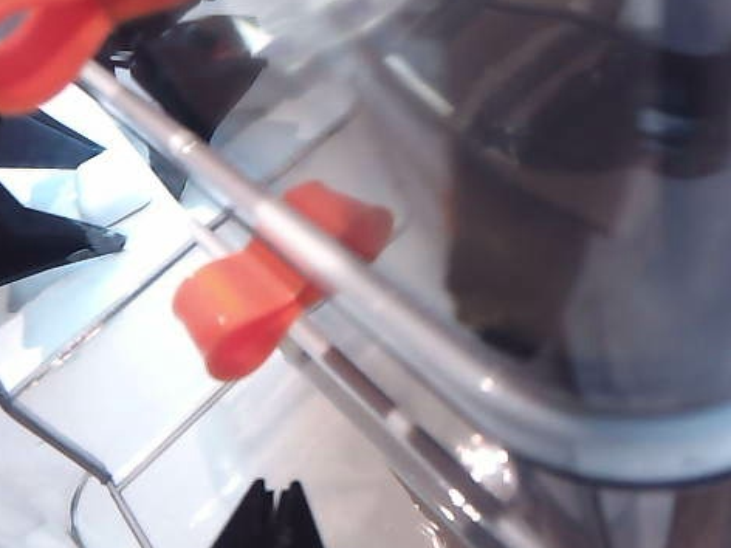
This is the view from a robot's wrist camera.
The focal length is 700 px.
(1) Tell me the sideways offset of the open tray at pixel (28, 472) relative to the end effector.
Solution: 2.6 in to the left
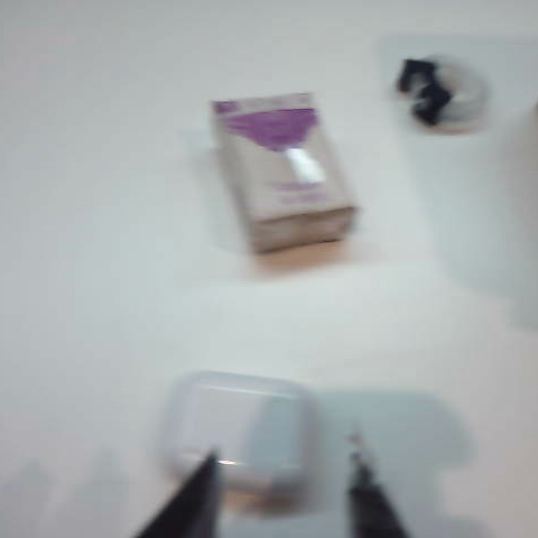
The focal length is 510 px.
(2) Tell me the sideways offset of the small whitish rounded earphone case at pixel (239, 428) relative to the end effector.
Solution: 1.1 in to the left
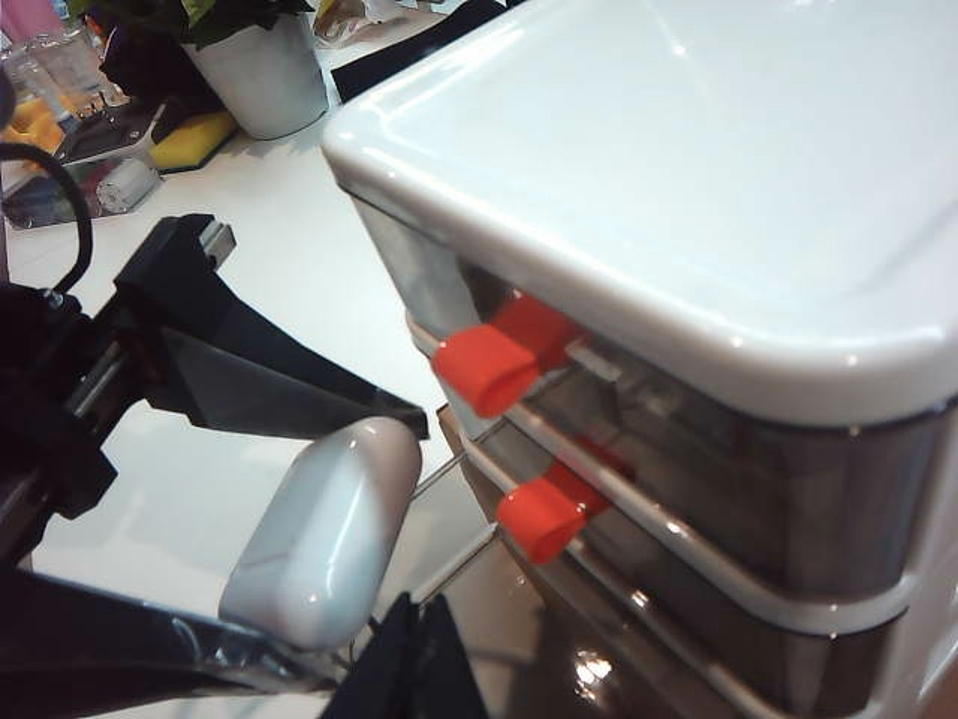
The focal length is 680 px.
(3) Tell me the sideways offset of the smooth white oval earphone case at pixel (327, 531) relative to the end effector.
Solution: 1.1 in to the left
